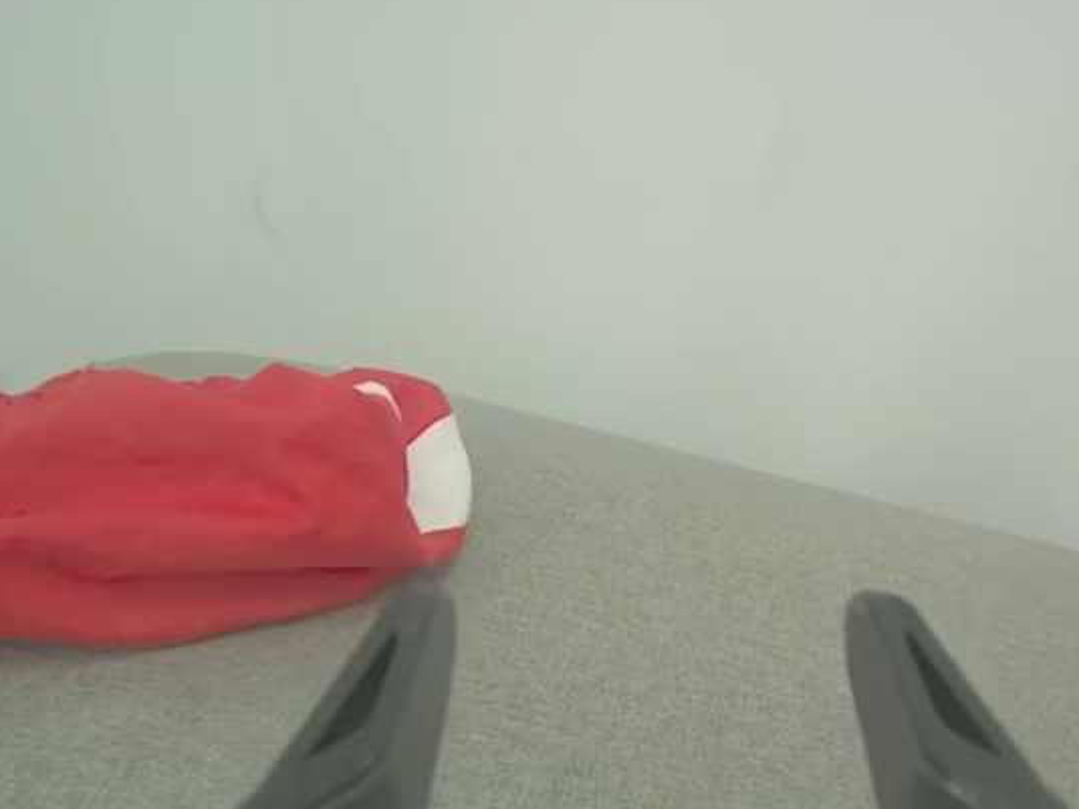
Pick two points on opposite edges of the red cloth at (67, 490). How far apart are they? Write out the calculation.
Physical size ≈ 7.7 cm
Edge pixels: (64, 639), (70, 373)
Size in pixels = √((70 − 64)² + (639 − 373)²) = 266 px
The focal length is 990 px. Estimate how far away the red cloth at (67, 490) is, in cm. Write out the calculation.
Distance = focal length × physical size / size in pixels = 990 × 7.7 / 266 = 28.7 cm
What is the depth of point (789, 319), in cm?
62.6
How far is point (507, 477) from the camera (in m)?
0.412
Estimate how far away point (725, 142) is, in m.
0.586
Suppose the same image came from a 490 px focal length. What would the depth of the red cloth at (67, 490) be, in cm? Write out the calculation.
Distance = focal length × physical size / size in pixels = 490 × 7.7 / 266 = 14.2 cm
